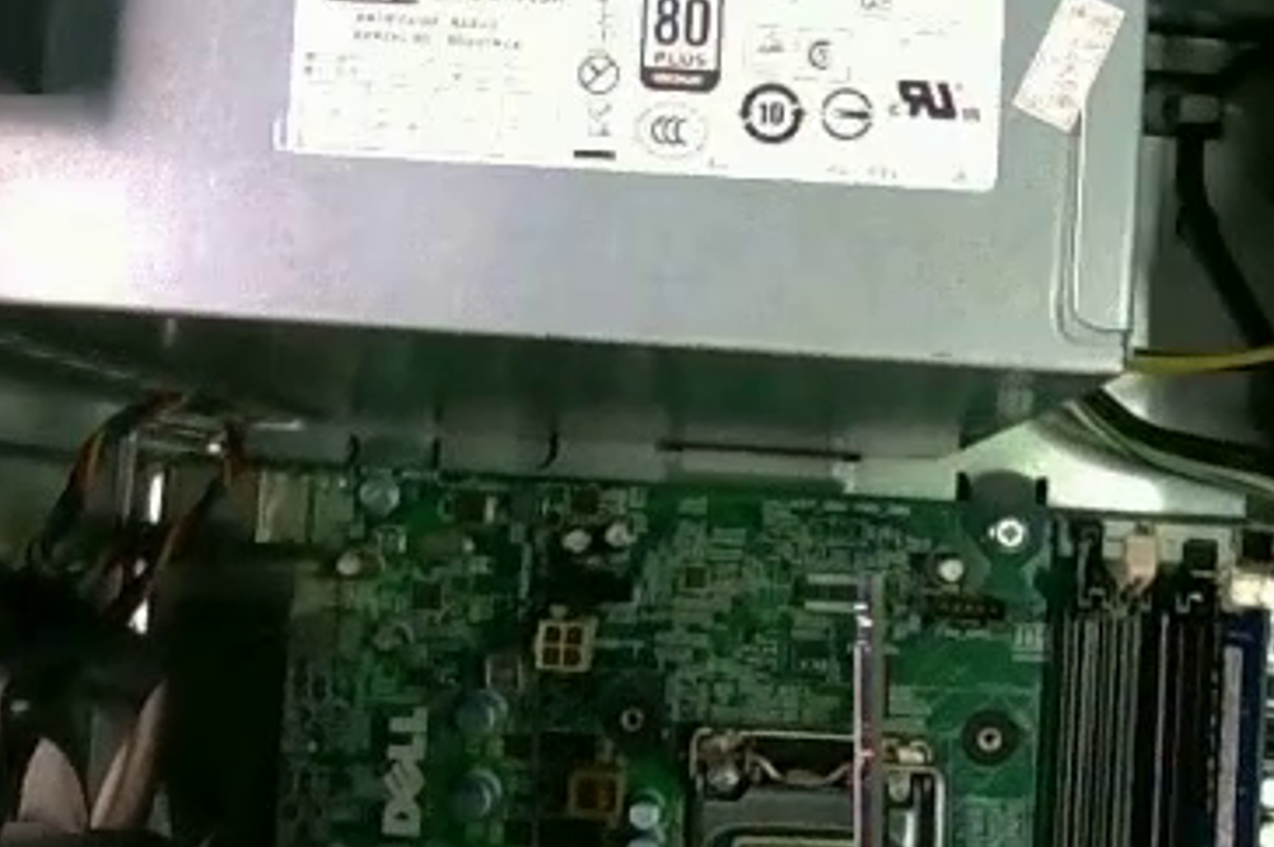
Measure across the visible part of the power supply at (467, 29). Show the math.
Real size ≈ 12.0 cm
Edges: (48, 13), (1140, 57)
Size in pixels = √((1140 - 48)² + (57 - 13)²) = 1093 px
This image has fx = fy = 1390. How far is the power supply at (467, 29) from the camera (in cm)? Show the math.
Depth = focal length · real size / size in pixels = 1390 · 12.0 / 1093 = 15.3 cm
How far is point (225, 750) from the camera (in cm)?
22.4
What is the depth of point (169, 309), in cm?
15.0
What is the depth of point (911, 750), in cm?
28.6
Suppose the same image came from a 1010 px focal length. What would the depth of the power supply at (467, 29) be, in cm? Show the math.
Depth = focal length · real size / size in pixels = 1010 · 12.0 / 1093 = 11.1 cm
